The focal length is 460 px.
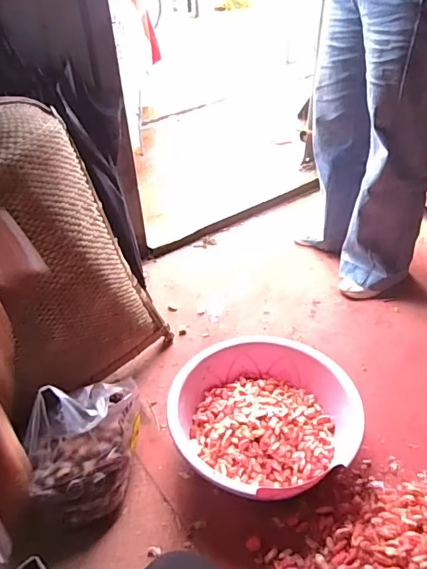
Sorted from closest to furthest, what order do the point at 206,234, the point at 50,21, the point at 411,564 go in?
1. the point at 411,564
2. the point at 50,21
3. the point at 206,234

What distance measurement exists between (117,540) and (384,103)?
1.05 m

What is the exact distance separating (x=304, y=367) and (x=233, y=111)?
5.977 feet

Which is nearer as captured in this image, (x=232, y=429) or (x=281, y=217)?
(x=232, y=429)

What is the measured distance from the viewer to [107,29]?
3.552ft

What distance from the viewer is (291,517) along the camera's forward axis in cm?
83.6

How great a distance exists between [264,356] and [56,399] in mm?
457

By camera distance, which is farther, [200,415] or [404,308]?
[404,308]

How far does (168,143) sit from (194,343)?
142.8 cm

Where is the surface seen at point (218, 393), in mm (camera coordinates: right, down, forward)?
(10, 240, 1011)

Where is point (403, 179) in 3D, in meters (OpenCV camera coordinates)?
(0.473, -0.259, 1.145)

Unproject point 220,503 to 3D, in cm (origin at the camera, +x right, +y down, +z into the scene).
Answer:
(1.3, 41.5, 87.2)

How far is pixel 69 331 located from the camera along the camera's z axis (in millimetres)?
944

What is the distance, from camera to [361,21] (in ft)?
3.37

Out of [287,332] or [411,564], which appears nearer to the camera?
[411,564]

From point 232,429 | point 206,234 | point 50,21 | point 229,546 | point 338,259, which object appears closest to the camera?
point 229,546

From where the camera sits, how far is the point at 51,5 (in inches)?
40.66

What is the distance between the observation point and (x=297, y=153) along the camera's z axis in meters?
2.02

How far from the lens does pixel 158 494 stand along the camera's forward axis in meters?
0.88

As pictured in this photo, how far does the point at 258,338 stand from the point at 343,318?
1.136 ft

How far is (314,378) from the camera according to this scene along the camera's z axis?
992mm

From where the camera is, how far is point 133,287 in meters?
1.06

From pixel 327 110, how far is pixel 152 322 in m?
0.72
